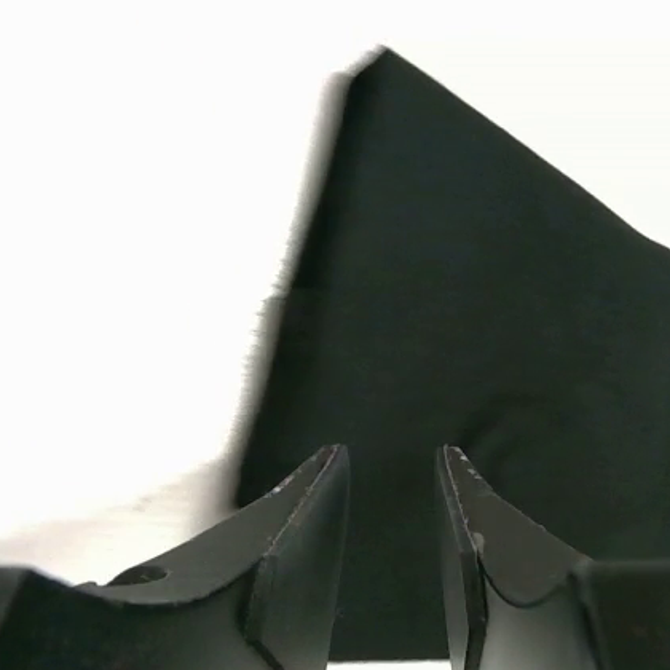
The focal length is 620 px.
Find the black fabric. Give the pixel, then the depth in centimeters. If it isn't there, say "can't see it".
(547,369), 20.6cm

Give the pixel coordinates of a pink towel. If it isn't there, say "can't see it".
can't see it

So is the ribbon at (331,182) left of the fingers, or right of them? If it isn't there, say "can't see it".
can't see it

